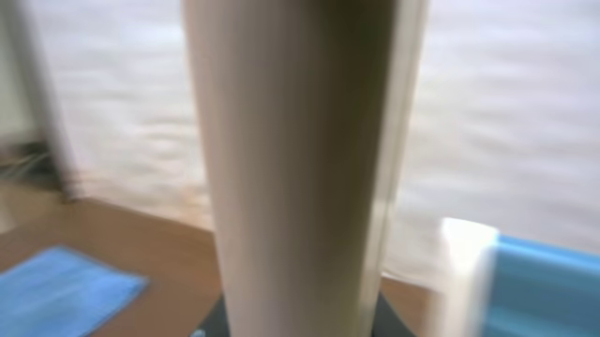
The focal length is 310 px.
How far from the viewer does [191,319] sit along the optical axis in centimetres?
49.6

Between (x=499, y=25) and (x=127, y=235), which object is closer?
(x=499, y=25)

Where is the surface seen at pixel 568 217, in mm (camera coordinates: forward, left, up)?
(387, -344, -60)

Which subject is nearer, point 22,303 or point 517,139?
point 517,139

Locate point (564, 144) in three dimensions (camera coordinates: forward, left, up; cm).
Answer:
(37.0, -32.4, 3.2)

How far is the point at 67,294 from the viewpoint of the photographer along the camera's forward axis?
1.850 ft

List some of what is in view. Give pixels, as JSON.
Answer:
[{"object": "pipette", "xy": [300, 160]}]

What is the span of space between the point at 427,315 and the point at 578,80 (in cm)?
37.2

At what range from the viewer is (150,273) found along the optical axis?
0.611 metres

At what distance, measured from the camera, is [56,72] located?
811mm

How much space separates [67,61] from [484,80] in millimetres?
922

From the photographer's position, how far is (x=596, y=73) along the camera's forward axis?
13.43 inches

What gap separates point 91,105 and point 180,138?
0.311m

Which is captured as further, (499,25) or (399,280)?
(399,280)

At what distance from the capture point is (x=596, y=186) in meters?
0.367

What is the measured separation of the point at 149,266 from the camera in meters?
0.633

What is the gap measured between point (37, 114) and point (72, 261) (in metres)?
0.517

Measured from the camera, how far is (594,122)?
1.156 ft
